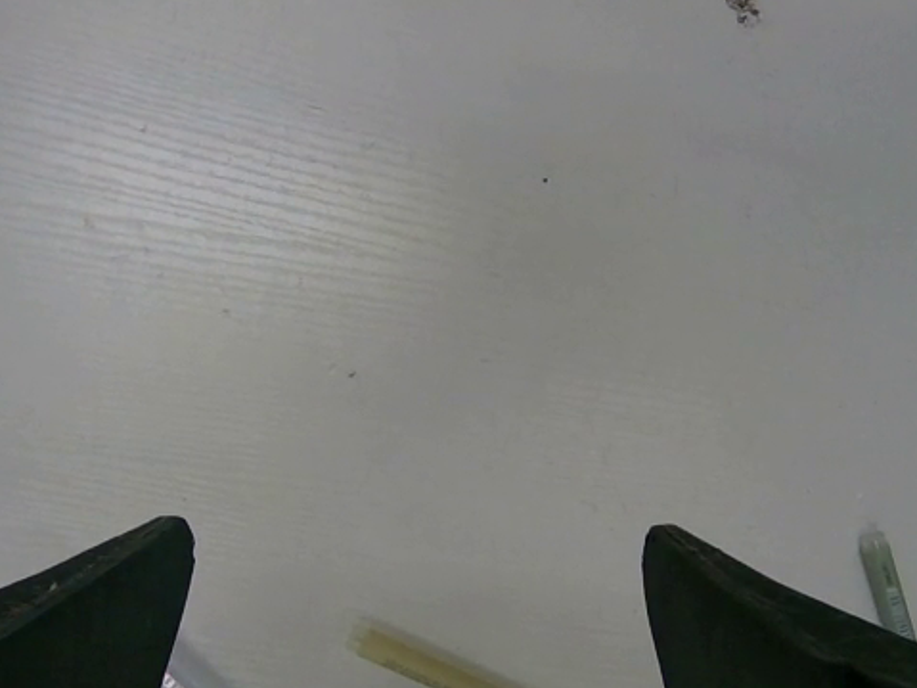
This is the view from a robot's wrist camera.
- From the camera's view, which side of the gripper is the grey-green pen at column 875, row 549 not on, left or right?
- Left
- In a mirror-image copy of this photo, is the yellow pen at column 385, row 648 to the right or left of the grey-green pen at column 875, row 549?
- Right
